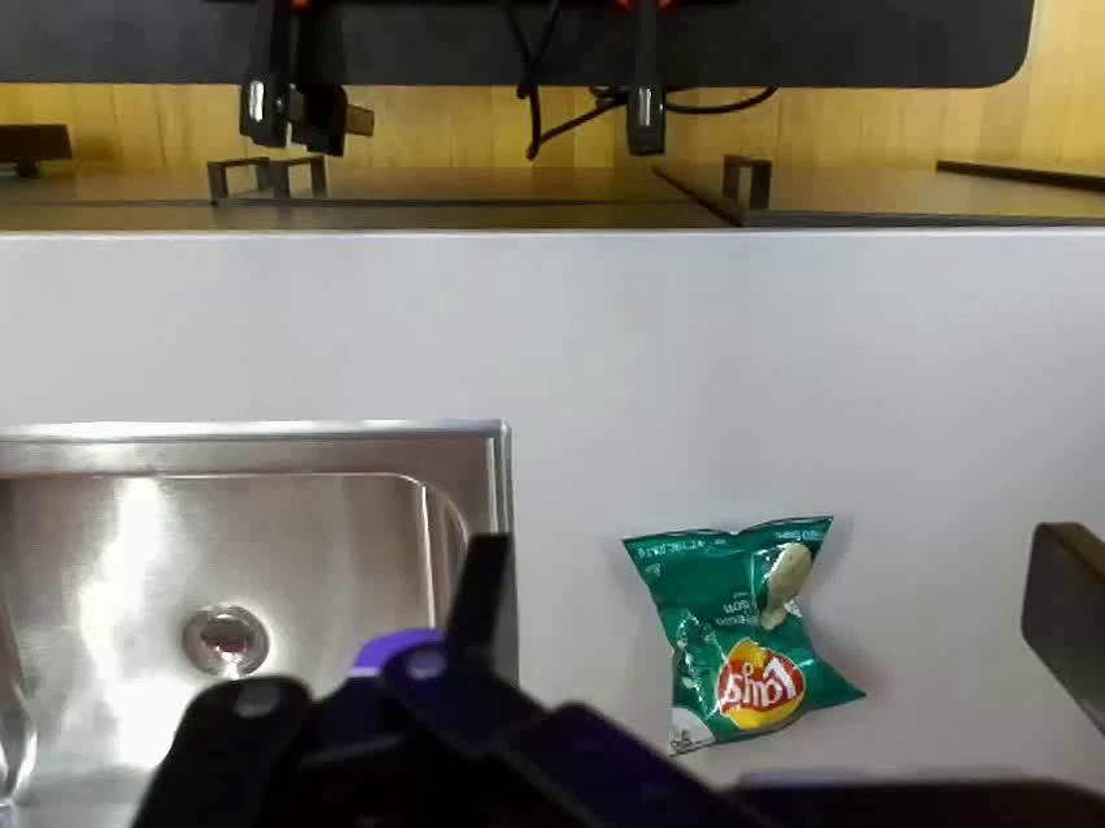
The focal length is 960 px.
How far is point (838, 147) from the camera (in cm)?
138.8
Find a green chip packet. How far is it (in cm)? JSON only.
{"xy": [746, 633], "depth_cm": 62.0}
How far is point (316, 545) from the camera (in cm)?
64.5
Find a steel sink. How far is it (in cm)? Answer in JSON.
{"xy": [309, 561], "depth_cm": 64.9}
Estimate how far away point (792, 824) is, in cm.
9.0
